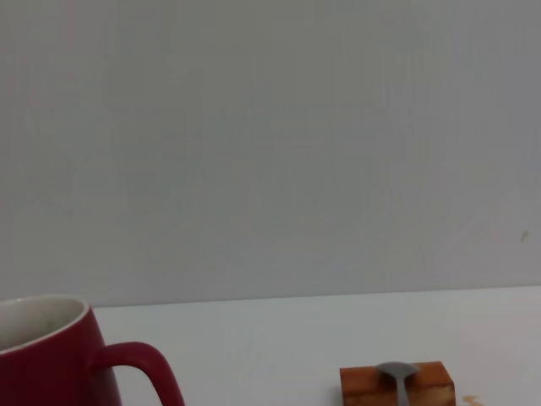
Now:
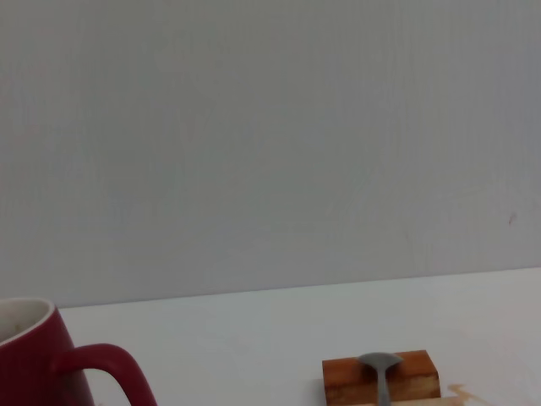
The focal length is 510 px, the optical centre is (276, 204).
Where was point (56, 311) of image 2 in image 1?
[90, 310]
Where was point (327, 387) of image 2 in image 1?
[345, 394]
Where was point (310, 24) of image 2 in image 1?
[333, 41]
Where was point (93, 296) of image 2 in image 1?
[109, 298]
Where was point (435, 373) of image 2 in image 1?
[451, 384]
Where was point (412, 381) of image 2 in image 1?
[429, 391]
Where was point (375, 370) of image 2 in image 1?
[394, 378]
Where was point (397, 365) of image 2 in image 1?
[414, 375]
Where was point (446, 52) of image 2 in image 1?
[465, 71]
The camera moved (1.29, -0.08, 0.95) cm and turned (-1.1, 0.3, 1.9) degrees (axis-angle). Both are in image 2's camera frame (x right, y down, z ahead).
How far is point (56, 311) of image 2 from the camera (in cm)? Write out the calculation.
Match in image 1: (90, 310)
Lens distortion: small
Corrected for the turn = (90, 310) rotated by (1.1, -0.3, -1.9) degrees = (91, 306)
Parallax in x = 91 − 56 = 35 px
Pixels from centre = 91 − 276 = -185 px
Depth = (focal length × move right − pixels from centre × move ahead) ÷ parallax = (510 × 1.29 − (-185) × 0.95) ÷ 35 = (657.9 − (-175.75)) ÷ 35 = 833.65 ÷ 35 = 23.8 cm
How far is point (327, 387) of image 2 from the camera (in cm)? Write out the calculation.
Match in image 1: (345, 394)
Lens distortion: small
Corrected for the turn = (345, 394) rotated by (1.1, -0.3, -1.9) degrees = (348, 380)
Parallax in x = 348 − 327 = 21 px
Pixels from centre = 348 − 276 = 72 px
Depth = (focal length × move right − pixels from centre × move ahead) ÷ parallax = (510 × 1.29 − 72 × 0.95) ÷ 21 = (657.9 − 68.4) ÷ 21 = 589.5 ÷ 21 = 28.1 cm
